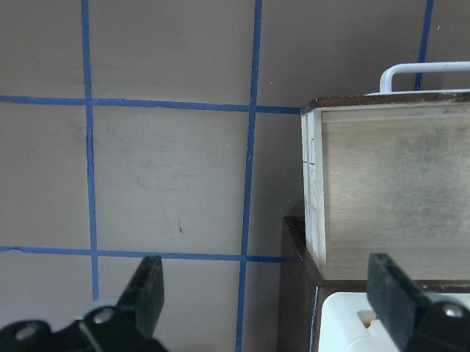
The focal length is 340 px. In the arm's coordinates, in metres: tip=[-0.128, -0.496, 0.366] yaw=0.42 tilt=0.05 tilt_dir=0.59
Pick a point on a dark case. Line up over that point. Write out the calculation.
Dark case: pixel (294, 257)
Going straight down, the gripper lands at: (241, 153)
Offset right in the image: about 0.064 m
Offset up in the image: about -0.122 m
Image right, in the arm's axes = (cos(yaw), sin(yaw)) = (cos(0.42), sin(0.42)) = (0.913, 0.408)
Image up, in the arm's axes = (-sin(yaw), cos(yaw)) = (-0.408, 0.913)
Move = offset right * image right + offset up * image up = 0.064 * (0.913, 0.408) + (-0.122) * (-0.408, 0.913) = (0.108, -0.085) m
New position = tip + move = (-0.128, -0.496) + (0.108, -0.085) = (-0.020, -0.581) m
Length of the move = sqrt(0.108^2 + (-0.085)^2) = 0.137 m
Lined up already (within 0.02 m)? 0.137 >= 0.02, so no
